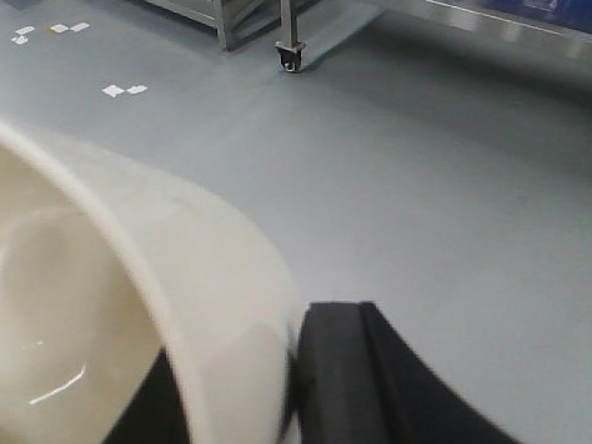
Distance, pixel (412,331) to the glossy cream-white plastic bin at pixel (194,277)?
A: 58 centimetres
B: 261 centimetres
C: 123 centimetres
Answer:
C
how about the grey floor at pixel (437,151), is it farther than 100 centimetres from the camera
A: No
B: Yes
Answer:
B
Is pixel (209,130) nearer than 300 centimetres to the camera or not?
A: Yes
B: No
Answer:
A
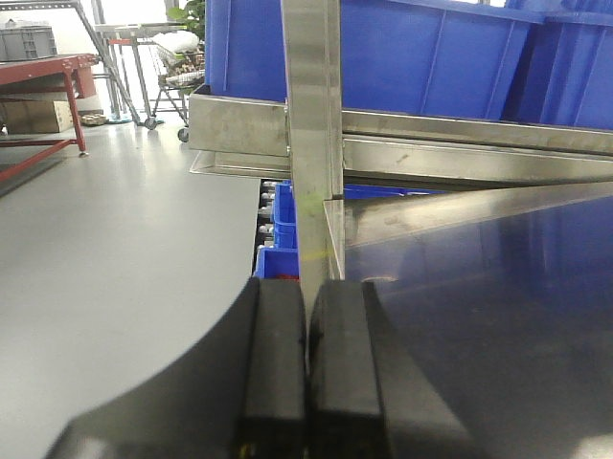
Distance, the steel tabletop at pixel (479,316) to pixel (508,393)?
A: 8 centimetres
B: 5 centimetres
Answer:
A
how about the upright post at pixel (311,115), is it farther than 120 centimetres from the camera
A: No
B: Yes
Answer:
A
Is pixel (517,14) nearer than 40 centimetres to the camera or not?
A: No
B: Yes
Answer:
A
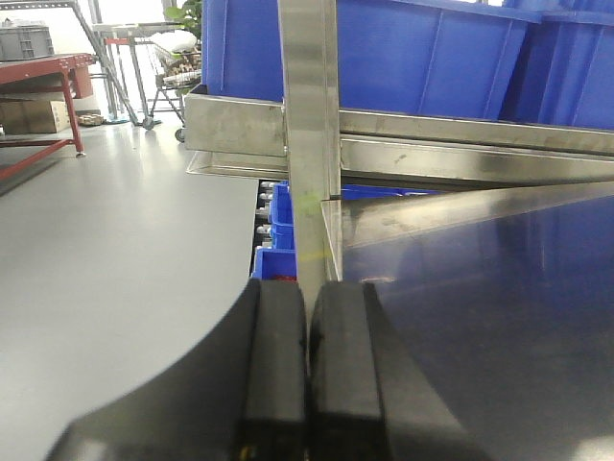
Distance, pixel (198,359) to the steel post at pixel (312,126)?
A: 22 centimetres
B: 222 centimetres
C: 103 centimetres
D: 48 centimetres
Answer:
D
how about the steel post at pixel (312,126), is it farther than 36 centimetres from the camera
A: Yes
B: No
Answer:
A
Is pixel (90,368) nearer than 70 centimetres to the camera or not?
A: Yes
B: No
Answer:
B
